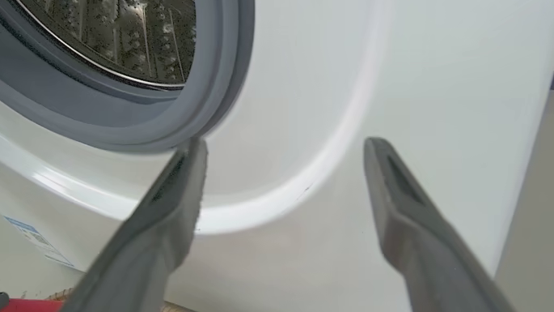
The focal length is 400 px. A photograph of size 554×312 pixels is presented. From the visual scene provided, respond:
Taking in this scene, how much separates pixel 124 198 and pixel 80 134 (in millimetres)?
82

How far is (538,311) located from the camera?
1.598ft

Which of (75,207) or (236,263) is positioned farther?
(75,207)

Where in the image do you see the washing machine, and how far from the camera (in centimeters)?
[411,83], 17.5 centimeters

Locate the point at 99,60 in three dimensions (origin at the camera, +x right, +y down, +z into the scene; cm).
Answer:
(-19.8, -10.6, 43.2)

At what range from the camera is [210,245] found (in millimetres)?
369

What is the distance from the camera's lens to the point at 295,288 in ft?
1.211

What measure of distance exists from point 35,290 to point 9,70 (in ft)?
1.445

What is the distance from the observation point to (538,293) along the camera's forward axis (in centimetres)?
50.1

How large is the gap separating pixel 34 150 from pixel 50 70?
8.9cm

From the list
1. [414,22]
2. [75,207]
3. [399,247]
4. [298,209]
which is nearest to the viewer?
[399,247]

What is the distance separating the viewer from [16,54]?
0.377 m

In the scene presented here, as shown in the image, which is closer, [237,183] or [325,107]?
[325,107]

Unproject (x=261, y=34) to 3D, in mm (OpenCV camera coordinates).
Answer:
(-9, -66, 211)

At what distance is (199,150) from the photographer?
102 millimetres

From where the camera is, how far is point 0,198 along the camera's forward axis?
51.5 centimetres

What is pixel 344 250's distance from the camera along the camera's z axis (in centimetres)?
29.4

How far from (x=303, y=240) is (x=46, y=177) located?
0.296 meters
